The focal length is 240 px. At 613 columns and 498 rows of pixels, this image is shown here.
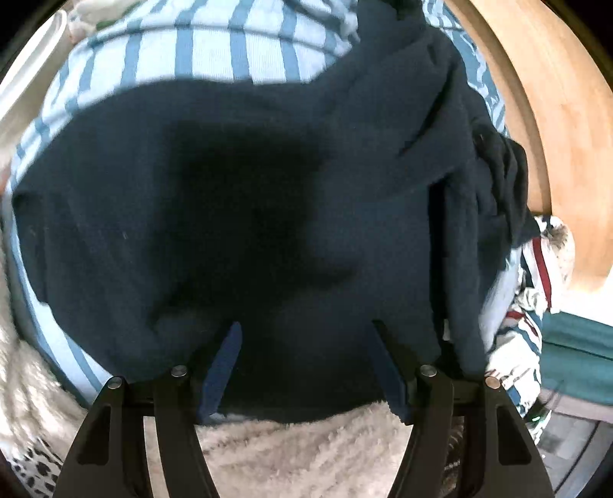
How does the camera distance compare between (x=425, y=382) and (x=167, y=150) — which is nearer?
(x=425, y=382)

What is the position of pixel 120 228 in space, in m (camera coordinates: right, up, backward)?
(-0.127, 0.020, -0.125)

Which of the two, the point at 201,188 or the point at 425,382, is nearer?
the point at 425,382

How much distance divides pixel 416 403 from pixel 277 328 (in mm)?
119

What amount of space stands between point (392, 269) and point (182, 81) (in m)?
0.230

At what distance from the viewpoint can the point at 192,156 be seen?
13.9 centimetres

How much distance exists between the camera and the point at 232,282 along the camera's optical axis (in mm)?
157

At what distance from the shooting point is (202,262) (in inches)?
5.91

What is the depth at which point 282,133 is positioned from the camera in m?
0.154

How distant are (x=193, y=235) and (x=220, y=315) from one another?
0.058m

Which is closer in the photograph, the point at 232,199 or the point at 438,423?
the point at 438,423

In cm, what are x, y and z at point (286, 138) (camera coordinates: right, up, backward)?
(-1.3, 8.7, -15.6)

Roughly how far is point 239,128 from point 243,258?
0.304 ft

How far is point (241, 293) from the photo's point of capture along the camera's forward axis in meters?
0.159

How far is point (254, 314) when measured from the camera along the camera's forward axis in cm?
16.2

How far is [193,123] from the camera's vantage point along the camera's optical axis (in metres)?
0.134

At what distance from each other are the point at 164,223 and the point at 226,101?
0.325ft

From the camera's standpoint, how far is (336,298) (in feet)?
0.589

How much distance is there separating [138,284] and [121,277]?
0.015 meters

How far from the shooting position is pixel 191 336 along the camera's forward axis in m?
0.146

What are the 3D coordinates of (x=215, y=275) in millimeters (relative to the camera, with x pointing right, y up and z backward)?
(-61, -12, -154)
